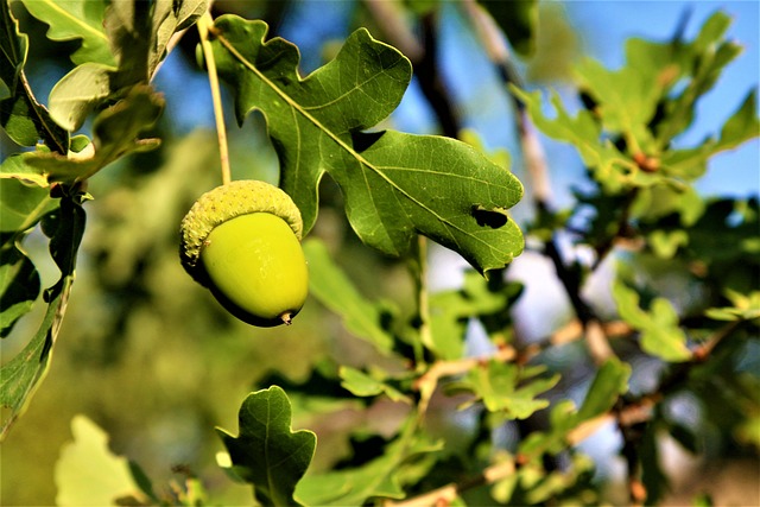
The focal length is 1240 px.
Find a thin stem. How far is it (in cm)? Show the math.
Pixel: (215, 94)
Opposite edges: (203, 14), (228, 183)
Size in pixels = √((228 − 203)² + (183 − 14)²) = 171 px
Real size ≈ 3.1 cm
Depth = focal length × real size ÷ size in pixels = 1240 × 3.1 ÷ 171 = 22.5 cm
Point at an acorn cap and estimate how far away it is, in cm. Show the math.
Pixel: (229, 210)
Opposite edges: (181, 241), (283, 191)
Size in pixels = √((283 − 181)² + (241 − 191)²) = 114 px
Real size ≈ 2.0 cm
Depth = focal length × real size ÷ size in pixels = 1240 × 2.0 ÷ 114 = 21.8 cm
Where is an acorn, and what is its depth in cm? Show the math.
Pixel: (247, 251)
Opposite edges: (215, 188), (285, 323)
Size in pixels = √((285 − 215)² + (323 − 188)²) = 152 px
Real size ≈ 2.6 cm
Depth = focal length × real size ÷ size in pixels = 1240 × 2.6 ÷ 152 = 21.2 cm
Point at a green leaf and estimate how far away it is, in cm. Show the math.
Pixel: (362, 158)
Opposite edges: (215, 25), (514, 255)
Size in pixels = √((514 − 215)² + (255 − 25)²) = 377 px
Real size ≈ 6.7 cm
Depth = focal length × real size ÷ size in pixels = 1240 × 6.7 ÷ 377 = 22.0 cm
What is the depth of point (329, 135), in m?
0.22
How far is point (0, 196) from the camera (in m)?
0.22
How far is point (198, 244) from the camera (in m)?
0.22
